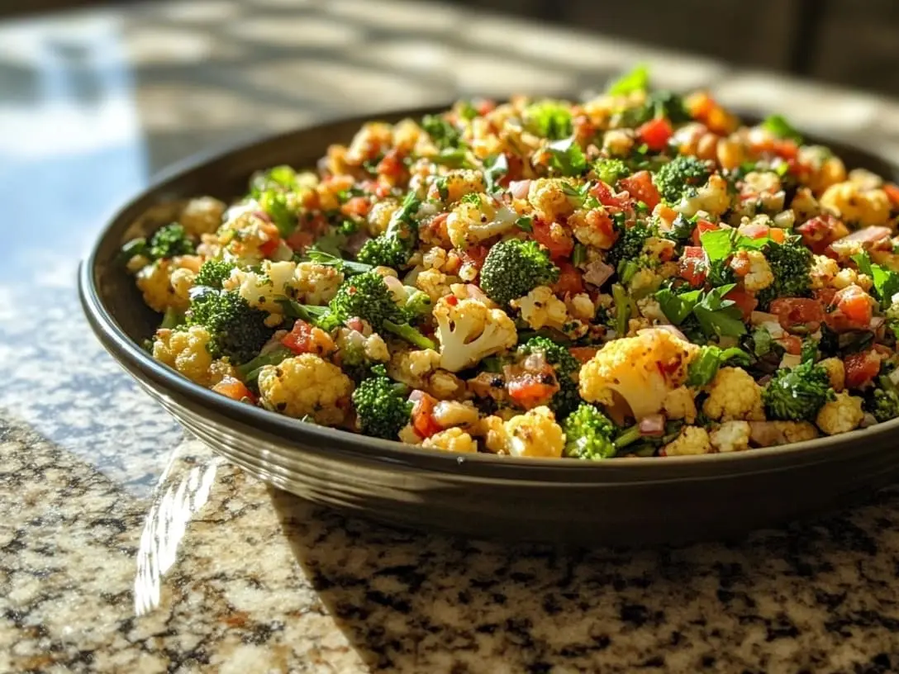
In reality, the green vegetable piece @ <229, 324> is 2.6 cm wide.
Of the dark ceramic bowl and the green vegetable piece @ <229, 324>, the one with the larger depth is the green vegetable piece.
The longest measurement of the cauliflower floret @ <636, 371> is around 3.5 cm.
